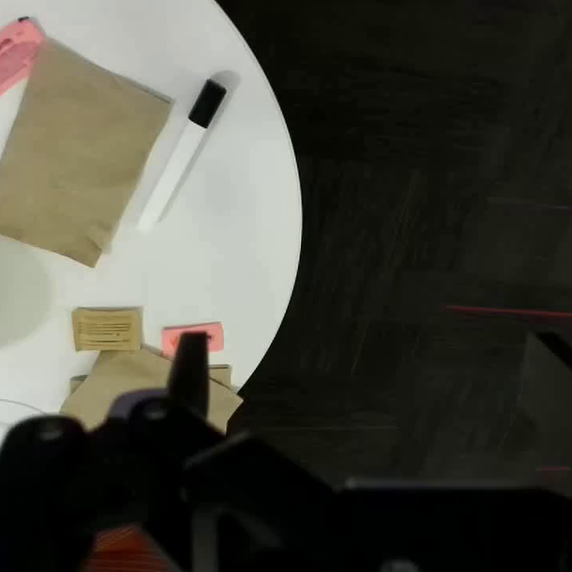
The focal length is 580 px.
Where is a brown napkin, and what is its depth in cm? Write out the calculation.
Location: (71, 155)
Opposite edges: (38, 247), (109, 71)
Size in the image = sqrt((109 - 38)^2 + (247 - 71)^2) = 190 px
True size ≈ 16.4 cm
Distance from the camera = focal length * true size / size in the image = 580 * 16.4 / 190 = 50.1 cm
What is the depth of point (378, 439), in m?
1.751
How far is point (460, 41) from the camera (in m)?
1.191
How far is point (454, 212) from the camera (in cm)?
139.4
